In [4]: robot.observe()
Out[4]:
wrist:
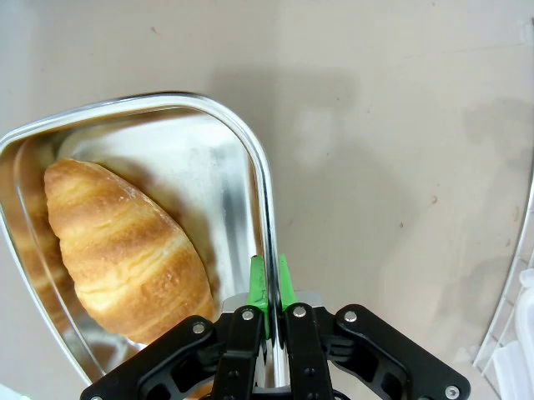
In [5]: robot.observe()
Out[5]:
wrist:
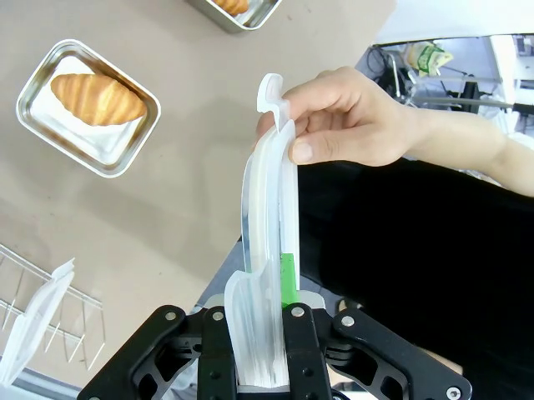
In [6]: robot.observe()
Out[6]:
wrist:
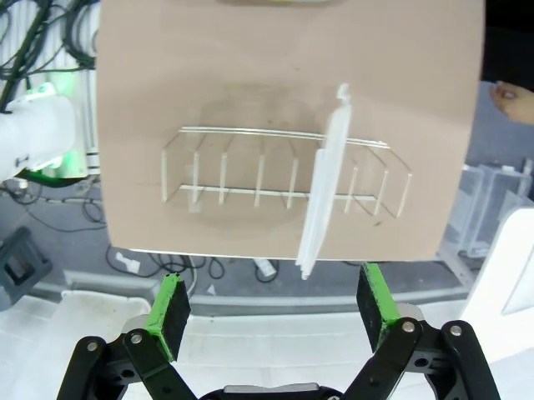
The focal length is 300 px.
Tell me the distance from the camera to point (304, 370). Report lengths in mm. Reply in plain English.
Point (304, 370) is at a depth of 1312 millimetres.
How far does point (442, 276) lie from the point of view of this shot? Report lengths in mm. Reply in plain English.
The distance between the camera and point (442, 276) comes out to 1662 millimetres.
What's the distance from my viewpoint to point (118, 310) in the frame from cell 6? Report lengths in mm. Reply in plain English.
The estimated depth of point (118, 310) in the frame from cell 6 from the camera is 1477 millimetres.
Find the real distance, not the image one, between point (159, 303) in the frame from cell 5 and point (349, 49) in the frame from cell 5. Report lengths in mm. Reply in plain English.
Point (159, 303) in the frame from cell 5 and point (349, 49) in the frame from cell 5 are 654 millimetres apart.
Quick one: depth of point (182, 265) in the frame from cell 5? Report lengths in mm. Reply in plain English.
The camera is separated from point (182, 265) in the frame from cell 5 by 509 millimetres.
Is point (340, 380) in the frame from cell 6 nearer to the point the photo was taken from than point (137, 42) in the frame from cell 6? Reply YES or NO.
NO.
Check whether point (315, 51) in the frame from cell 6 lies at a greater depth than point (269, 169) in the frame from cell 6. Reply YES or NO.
NO.
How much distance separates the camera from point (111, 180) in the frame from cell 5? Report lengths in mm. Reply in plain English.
Point (111, 180) in the frame from cell 5 has a depth from the camera of 411 millimetres.
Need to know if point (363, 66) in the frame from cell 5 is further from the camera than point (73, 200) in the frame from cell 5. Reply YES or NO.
YES.
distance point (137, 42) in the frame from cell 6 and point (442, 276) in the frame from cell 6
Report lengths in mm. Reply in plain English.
The real-world distance between point (137, 42) in the frame from cell 6 and point (442, 276) in the frame from cell 6 is approximately 1955 millimetres.
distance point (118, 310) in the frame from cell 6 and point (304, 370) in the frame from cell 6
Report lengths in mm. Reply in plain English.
The real-world distance between point (118, 310) in the frame from cell 6 and point (304, 370) in the frame from cell 6 is approximately 1034 millimetres.
